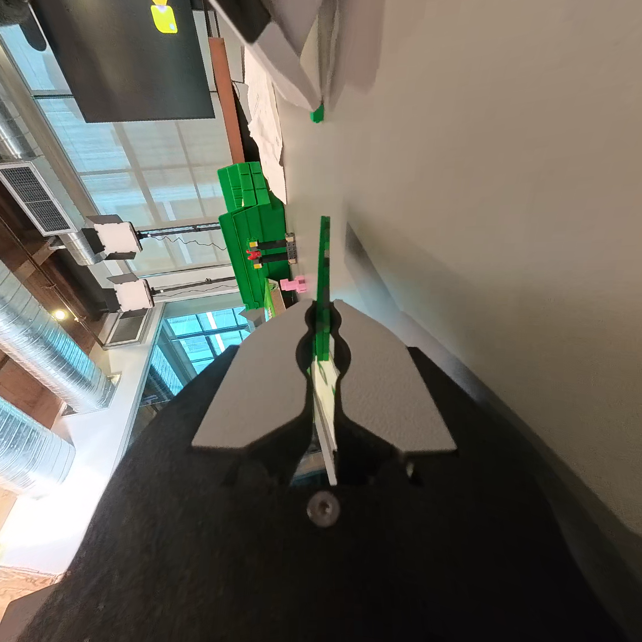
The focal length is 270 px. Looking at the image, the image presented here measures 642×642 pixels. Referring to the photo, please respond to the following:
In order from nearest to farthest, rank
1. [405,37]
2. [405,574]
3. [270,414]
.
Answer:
[405,574] < [270,414] < [405,37]

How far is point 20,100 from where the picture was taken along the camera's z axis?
2777 mm

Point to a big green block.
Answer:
[324, 281]

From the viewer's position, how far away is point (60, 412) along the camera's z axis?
294.1 cm

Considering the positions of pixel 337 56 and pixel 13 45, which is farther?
pixel 13 45

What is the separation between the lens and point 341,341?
0.099m

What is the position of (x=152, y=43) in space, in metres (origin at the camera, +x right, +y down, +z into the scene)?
(-1.192, -1.970, 1.911)

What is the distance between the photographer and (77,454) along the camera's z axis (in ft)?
8.641

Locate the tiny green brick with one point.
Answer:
(318,114)

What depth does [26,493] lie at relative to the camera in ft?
7.377

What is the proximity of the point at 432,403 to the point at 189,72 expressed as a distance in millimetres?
2933

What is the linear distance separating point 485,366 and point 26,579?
4083 mm

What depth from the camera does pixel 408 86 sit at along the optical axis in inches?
3.80

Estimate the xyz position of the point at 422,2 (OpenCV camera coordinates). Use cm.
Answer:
(3.1, -9.8, 8.3)

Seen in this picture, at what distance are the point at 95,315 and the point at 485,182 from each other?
5270mm

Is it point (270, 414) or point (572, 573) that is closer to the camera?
point (572, 573)

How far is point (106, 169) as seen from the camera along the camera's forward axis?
11.173 ft

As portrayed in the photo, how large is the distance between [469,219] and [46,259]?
4932 millimetres

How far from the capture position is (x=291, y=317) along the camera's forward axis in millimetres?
111
